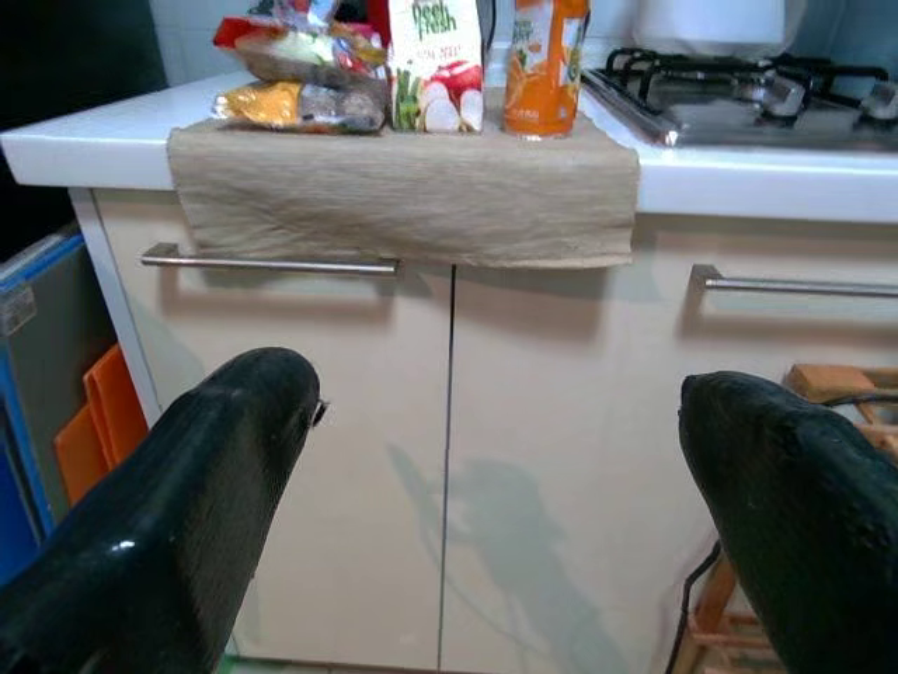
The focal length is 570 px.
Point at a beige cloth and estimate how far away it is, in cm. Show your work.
Location: (409, 190)
Edges: (177, 194), (637, 194)
Size in pixels = 637 - 177 = 460 px
Physical size ≈ 34.4 cm
Distance = focal length · physical size / size in pixels = 570 · 34.4 / 460 = 42.6 cm
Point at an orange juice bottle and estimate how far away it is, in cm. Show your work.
Location: (545, 63)
Edges: (510, 62), (579, 70)
Size in pixels = √((579 - 510)² + (70 - 62)²) = 69 px
Physical size ≈ 5.4 cm
Distance = focal length · physical size / size in pixels = 570 · 5.4 / 69 = 44.6 cm
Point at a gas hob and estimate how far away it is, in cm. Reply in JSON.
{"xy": [744, 91], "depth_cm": 56.7}
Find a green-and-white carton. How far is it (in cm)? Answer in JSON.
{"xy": [435, 63], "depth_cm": 45.2}
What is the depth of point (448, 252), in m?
0.44
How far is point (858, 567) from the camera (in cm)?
6.1
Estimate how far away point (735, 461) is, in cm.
8.4
